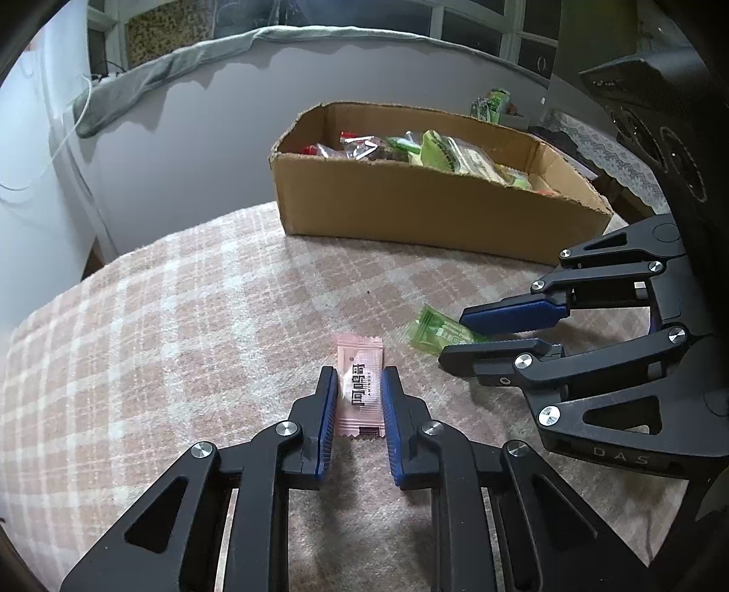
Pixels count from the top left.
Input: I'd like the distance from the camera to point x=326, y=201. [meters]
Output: 0.167
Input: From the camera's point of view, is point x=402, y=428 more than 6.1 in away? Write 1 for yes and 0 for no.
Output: 0
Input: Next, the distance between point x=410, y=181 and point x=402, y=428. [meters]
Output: 0.129
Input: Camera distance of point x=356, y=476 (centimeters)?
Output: 10.2
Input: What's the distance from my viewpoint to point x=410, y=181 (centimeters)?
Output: 14.8
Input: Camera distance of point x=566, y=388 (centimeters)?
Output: 7.1
